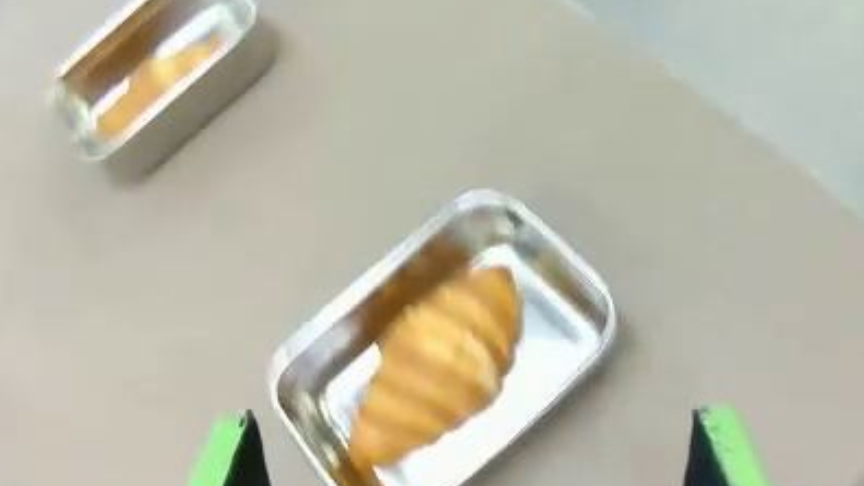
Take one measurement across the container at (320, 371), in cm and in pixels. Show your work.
Physical span ≈ 19.5 cm
Edges: (313, 463), (570, 248)
Span in the image = √((570 - 313)² + (463 - 248)²) = 335 px
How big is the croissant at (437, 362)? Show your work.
Physical span ≈ 11.6 cm
Edges: (355, 418), (521, 307)
Span in the image = √((521 - 355)² + (418 - 307)²) = 200 px
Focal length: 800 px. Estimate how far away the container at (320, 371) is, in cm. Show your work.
Distance from the camera = focal length · physical span / span in the image = 800 · 19.5 / 335 = 46.6 cm
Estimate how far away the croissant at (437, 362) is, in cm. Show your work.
Distance from the camera = focal length · physical span / span in the image = 800 · 11.6 / 200 = 46.4 cm
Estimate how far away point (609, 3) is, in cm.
156.9
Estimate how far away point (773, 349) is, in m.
0.396
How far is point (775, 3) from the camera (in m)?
1.414
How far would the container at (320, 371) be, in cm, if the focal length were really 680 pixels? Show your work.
Distance from the camera = focal length · physical span / span in the image = 680 · 19.5 / 335 = 39.6 cm
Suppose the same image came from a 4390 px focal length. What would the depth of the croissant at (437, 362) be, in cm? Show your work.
Distance from the camera = focal length · physical span / span in the image = 4390 · 11.6 / 200 = 254.6 cm
